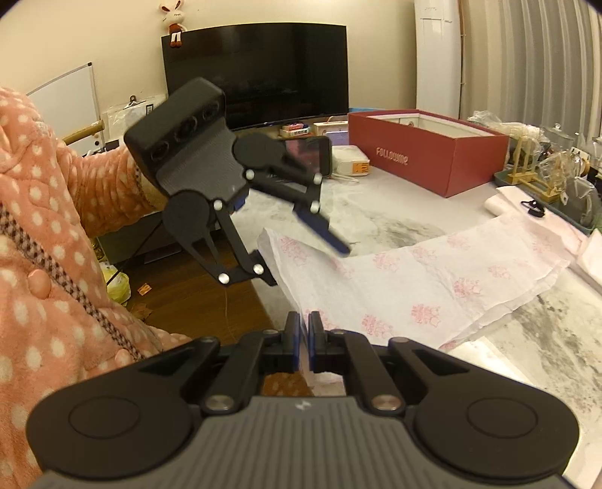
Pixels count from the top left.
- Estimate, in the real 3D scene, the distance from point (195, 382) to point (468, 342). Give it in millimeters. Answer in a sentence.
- As the crow flies, point (195, 382) to point (468, 342) is 227 millimetres.
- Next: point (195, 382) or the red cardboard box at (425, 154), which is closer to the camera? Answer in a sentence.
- Of point (195, 382) and the red cardboard box at (425, 154), the one in front from the camera's view is point (195, 382).
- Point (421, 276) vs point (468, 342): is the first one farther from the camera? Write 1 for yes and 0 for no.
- 1
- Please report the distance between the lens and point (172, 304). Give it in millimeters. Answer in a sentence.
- The camera sees point (172, 304) at a depth of 1313 millimetres.
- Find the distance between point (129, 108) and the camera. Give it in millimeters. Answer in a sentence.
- The z-distance from the camera to point (129, 108) is 1261 millimetres.
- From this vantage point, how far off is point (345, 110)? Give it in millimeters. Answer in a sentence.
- Relative to the camera, point (345, 110) sits at a depth of 1854 millimetres.
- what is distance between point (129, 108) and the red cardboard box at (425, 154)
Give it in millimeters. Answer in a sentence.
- The actual distance between point (129, 108) and the red cardboard box at (425, 154) is close to 1668 millimetres.
